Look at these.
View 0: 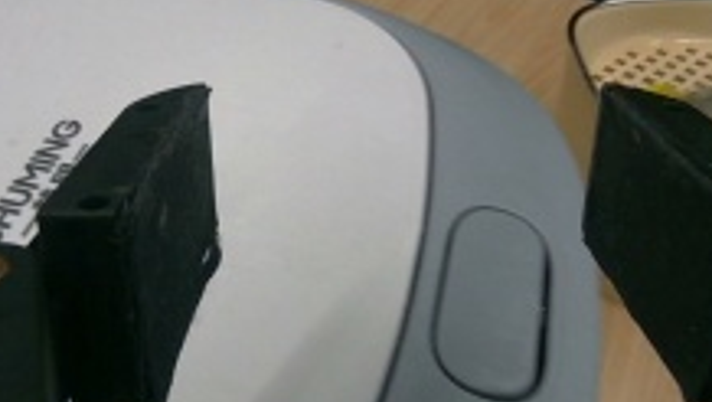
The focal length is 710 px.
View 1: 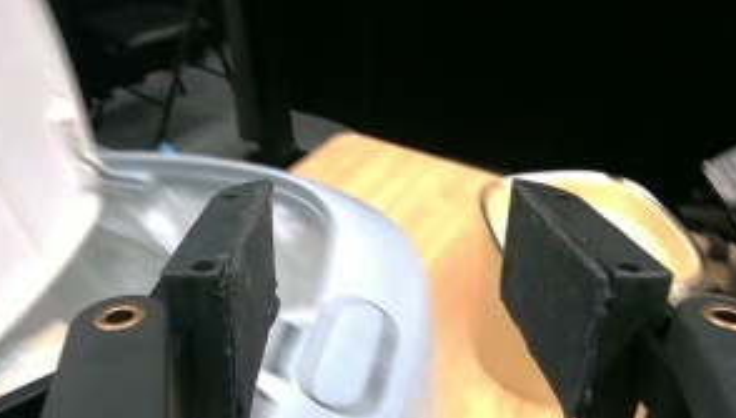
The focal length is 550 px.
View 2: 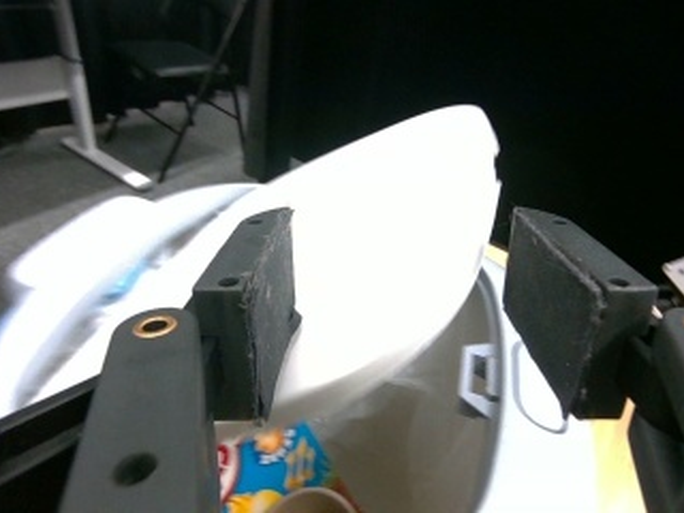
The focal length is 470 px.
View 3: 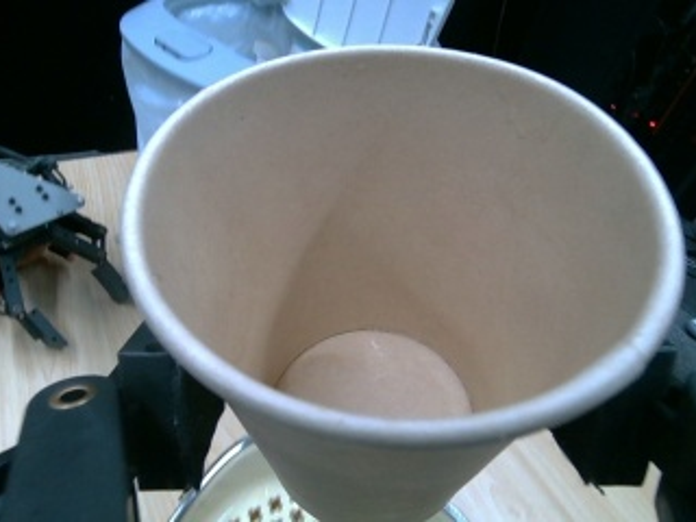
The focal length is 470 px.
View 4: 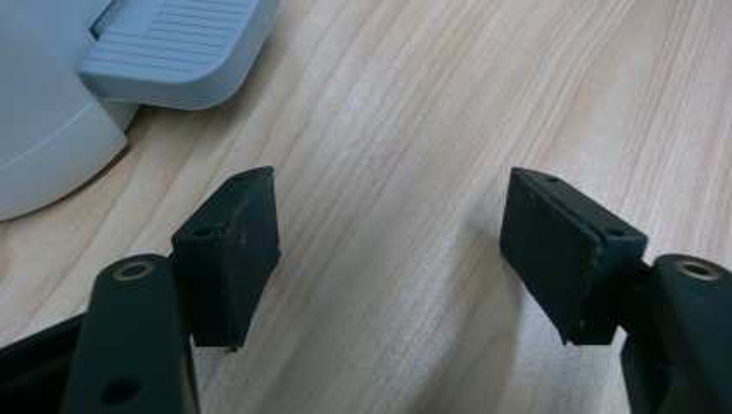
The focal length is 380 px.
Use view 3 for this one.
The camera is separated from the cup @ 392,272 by 11.4 centimeters.
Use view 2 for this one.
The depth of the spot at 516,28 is 113.2 centimeters.
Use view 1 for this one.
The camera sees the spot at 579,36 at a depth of 116.9 centimeters.
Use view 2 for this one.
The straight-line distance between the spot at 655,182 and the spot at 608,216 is 13.5 centimeters.
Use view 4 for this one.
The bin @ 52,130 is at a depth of 9.2 centimeters.
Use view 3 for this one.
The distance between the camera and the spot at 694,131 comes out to 180.1 centimeters.
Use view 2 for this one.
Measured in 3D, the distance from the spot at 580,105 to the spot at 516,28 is 25.1 centimeters.
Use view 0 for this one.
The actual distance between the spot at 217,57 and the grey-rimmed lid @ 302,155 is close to 4.2 centimeters.
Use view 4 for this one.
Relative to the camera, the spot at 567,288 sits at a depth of 6.8 centimeters.
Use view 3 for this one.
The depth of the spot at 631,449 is 7.4 centimeters.
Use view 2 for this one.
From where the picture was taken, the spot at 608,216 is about 114.7 centimeters away.
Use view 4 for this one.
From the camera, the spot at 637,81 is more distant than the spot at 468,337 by 3.9 centimeters.
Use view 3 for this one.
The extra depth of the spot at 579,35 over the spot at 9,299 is 122.2 centimeters.
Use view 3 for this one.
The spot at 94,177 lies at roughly 56.1 centimeters from the camera.
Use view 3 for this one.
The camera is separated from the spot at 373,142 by 9.1 centimeters.
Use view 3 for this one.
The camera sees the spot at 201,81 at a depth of 25.1 centimeters.
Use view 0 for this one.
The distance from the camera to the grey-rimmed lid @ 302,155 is 15.7 centimeters.
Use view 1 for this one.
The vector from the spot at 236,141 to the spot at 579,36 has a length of 132.8 centimeters.
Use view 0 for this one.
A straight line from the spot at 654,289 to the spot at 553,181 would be 6.9 centimeters long.
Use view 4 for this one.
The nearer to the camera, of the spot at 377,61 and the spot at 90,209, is the spot at 90,209.
